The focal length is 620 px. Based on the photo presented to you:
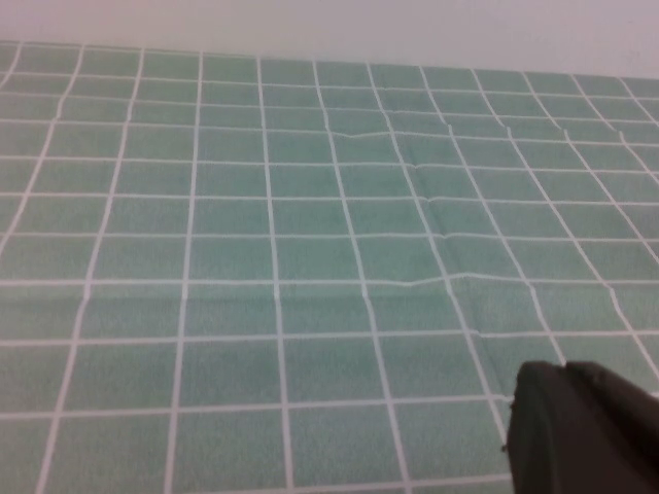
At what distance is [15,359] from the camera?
0.282m

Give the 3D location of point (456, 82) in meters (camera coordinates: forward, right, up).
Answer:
(0.528, 0.112, 0.145)

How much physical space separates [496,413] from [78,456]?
178mm

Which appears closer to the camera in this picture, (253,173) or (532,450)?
(532,450)

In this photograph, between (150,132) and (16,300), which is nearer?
(16,300)

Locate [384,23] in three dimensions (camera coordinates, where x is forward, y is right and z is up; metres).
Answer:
(0.525, 0.051, 0.194)

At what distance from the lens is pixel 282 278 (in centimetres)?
33.3

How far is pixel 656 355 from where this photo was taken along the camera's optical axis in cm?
31.5

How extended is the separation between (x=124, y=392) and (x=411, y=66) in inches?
15.35

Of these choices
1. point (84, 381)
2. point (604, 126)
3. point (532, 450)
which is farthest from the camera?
point (604, 126)

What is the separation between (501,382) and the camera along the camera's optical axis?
295 millimetres

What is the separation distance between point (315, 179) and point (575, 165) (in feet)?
0.607

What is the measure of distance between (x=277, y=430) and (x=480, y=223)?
0.192 metres

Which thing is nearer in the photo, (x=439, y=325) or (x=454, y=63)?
(x=439, y=325)

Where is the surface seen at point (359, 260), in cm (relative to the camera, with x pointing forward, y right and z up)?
(34.7, 2.1, -0.3)

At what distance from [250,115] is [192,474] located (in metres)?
0.287

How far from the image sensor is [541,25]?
0.544m

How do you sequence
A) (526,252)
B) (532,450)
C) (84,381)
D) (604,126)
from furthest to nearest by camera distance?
(604,126) → (526,252) → (84,381) → (532,450)

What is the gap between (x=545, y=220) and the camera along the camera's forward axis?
0.391 m

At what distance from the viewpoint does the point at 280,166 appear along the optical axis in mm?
414

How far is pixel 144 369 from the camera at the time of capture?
0.282 m

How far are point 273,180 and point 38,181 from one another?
14.2 cm

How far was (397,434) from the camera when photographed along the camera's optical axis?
26.5 centimetres
